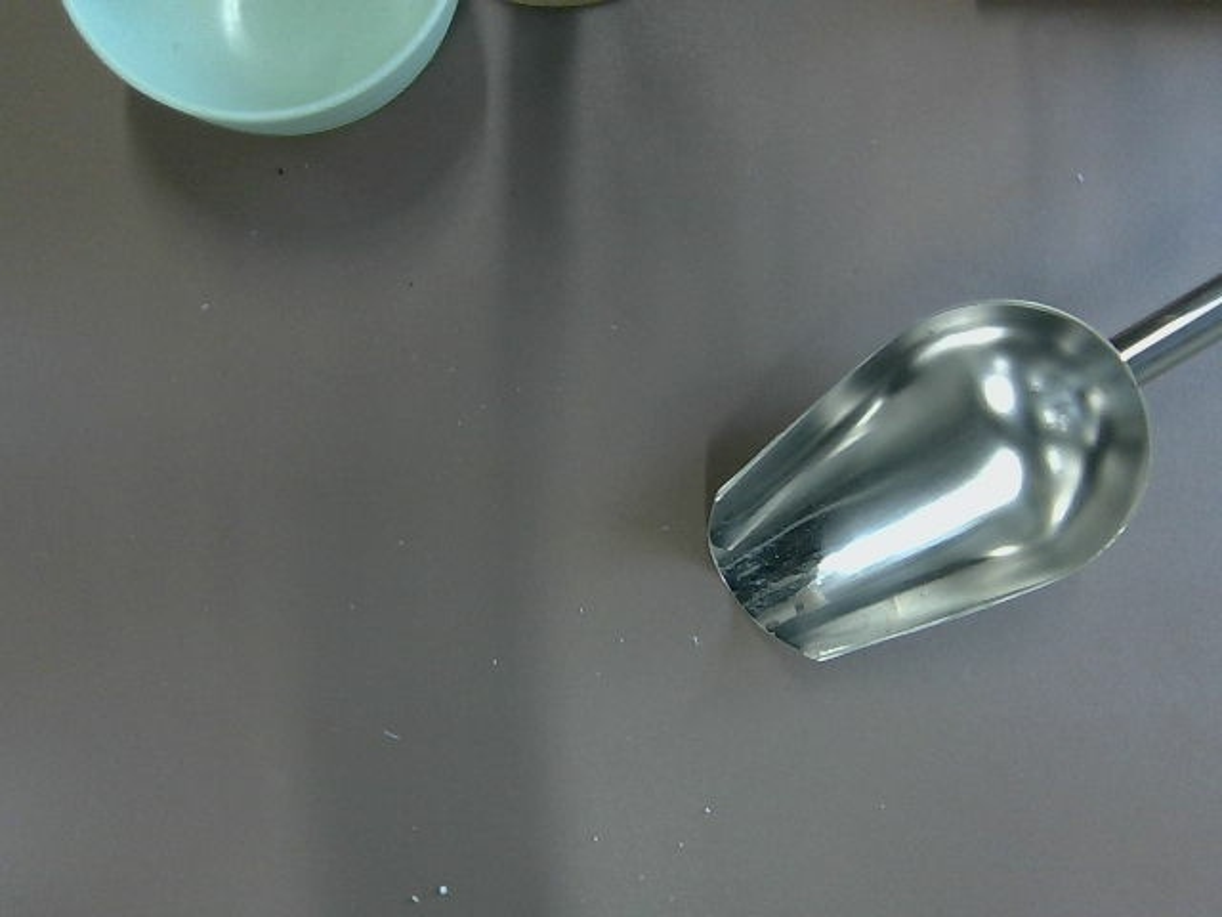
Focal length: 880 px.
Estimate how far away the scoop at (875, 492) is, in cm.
29.5
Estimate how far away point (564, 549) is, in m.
0.330
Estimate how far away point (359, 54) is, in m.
0.329
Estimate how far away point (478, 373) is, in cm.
33.2
